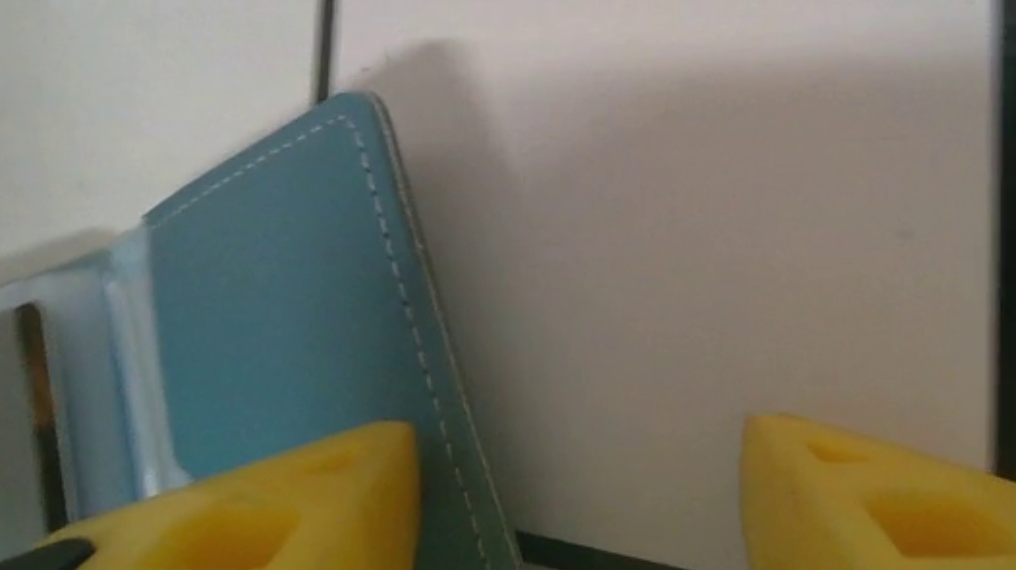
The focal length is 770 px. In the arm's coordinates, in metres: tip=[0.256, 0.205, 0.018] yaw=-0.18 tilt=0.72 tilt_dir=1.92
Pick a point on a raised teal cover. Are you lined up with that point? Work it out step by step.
Raised teal cover: at (271, 285)
Going straight down, the gripper lands at: (605, 442)
Gap right in the image ≈ -0.045 m
Gap up in the image ≈ 0.021 m
Image right, in the arm's axes = (cos(yaw), sin(yaw)) = (cos(-0.18), sin(-0.18)) = (0.984, -0.179)
Image up, in the arm's axes = (-sin(yaw), cos(yaw)) = (0.179, 0.984)
Move = gap right · image right + gap up · image up = -0.045 · (0.984, -0.179) + 0.021 · (0.179, 0.984) = (-0.041, 0.029) m
Target = tip + move = (0.256, 0.205) + (-0.041, 0.029) = (0.215, 0.234) m
Length of the move = √((-0.041)² + 0.029²) = 0.050 m
Lined up (within 0.02 m)? 0.050 ≥ 0.02, so no
